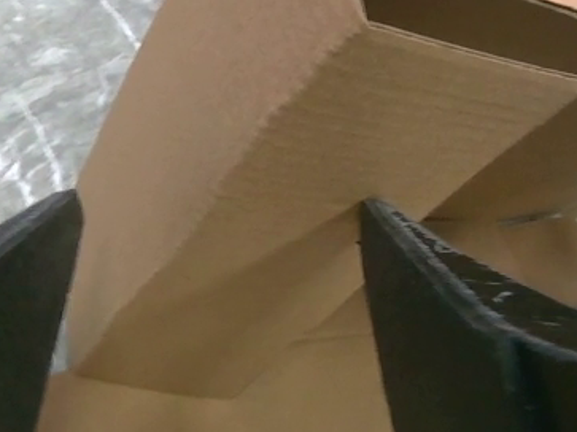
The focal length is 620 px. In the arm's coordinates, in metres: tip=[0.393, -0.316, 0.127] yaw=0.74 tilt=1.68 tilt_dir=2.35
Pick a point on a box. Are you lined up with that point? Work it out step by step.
Box: pixel (372, 30)
Where the gripper would land if it went straight down: (216, 211)
Gap right in the picture ≈ 0.001 m
Gap up in the picture ≈ -0.016 m (measured in the arm's xy plane; from this camera angle, the point appears above the landing spot)
Picture right, in the arm's axes = (cos(yaw), sin(yaw)) = (cos(0.74), sin(0.74)) = (0.738, 0.674)
Picture up, in the arm's axes = (-sin(yaw), cos(yaw)) = (-0.674, 0.738)
Move = gap right * picture right + gap up * picture up = 0.001 * (0.738, 0.674) + (-0.016) * (-0.674, 0.738) = (0.012, -0.011) m
Goal = tip + move = (0.393, -0.316) + (0.012, -0.011) = (0.405, -0.327) m
Length of the move = sqrt(0.012^2 + (-0.011)^2) = 0.016 m
Lined up (within 0.02 m)? 0.016 < 0.02, so yes
